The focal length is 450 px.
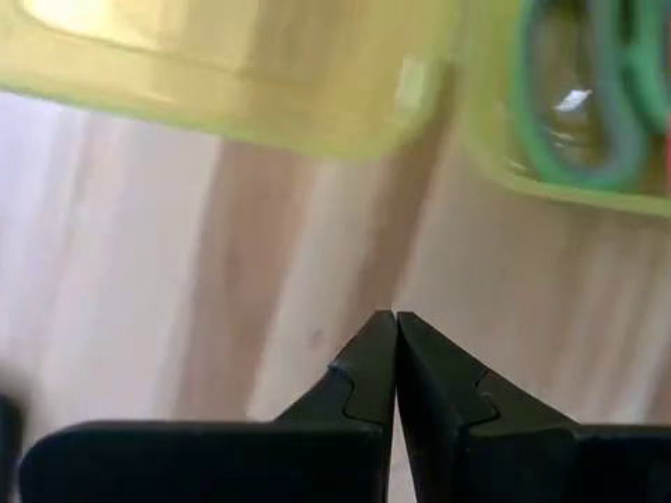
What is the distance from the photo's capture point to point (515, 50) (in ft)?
0.470

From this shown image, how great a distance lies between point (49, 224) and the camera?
0.226 metres

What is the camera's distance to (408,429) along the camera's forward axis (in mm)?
87

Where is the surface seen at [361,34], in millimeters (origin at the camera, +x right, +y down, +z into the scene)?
(10, -82, 170)

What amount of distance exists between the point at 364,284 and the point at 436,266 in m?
0.029

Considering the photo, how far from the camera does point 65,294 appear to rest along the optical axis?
0.734ft

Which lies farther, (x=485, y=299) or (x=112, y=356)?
(x=112, y=356)

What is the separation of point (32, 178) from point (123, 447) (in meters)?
0.241

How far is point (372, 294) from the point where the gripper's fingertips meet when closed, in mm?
63

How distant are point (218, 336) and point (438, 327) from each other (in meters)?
0.093

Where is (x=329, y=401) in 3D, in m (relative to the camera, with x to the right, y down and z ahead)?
(-0.001, 0.021, 0.063)

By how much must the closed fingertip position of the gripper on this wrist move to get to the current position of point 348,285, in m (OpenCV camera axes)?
(-0.011, -0.007, 0.066)

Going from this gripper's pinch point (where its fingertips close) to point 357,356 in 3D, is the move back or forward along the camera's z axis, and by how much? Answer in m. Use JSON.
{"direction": "back", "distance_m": 0.030}

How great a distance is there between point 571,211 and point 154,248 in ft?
0.557

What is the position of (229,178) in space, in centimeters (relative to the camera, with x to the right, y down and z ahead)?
(-4.3, -3.0, 19.1)

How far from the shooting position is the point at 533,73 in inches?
5.63

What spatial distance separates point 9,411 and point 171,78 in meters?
0.174

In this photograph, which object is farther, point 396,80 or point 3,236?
point 3,236

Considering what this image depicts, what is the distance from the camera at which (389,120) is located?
0.546ft

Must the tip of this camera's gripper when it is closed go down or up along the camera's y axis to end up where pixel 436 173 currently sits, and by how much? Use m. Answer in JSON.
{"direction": "up", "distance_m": 0.048}

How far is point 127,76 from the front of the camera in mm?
208

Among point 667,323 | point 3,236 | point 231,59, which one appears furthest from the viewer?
point 3,236

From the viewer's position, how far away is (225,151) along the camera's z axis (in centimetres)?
19.2

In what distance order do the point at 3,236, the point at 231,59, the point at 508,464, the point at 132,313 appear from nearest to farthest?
1. the point at 508,464
2. the point at 231,59
3. the point at 132,313
4. the point at 3,236

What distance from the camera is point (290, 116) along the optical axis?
18.1 centimetres

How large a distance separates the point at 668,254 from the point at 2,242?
29.2cm

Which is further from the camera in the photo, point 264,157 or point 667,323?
point 264,157
